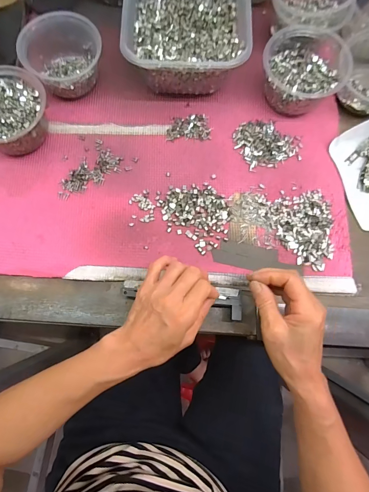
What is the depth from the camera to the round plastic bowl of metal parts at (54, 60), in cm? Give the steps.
Opposite edges: (62, 11), (62, 98)
Actual size across the view ≈ 12.8 cm
Size in pixels = 98 - 11 = 87 px
Focal length ≈ 290 px
Distance = focal length * actual size / size in pixels = 290 * 12.8 / 87 = 42.7 cm
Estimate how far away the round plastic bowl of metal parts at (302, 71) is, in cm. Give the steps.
Opposite edges: (263, 69), (352, 69)
Actual size across the view ≈ 13.0 cm
Size in pixels = 352 - 263 = 89 px
Distance = focal length * actual size / size in pixels = 290 * 13.0 / 89 = 42.4 cm
